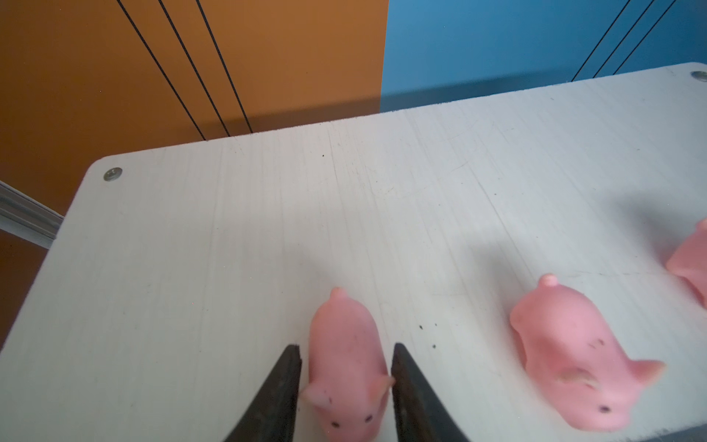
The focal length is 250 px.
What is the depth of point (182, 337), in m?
0.119
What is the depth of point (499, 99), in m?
0.197
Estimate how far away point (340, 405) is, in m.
0.081
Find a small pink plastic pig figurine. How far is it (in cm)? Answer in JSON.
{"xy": [587, 378], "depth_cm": 8.3}
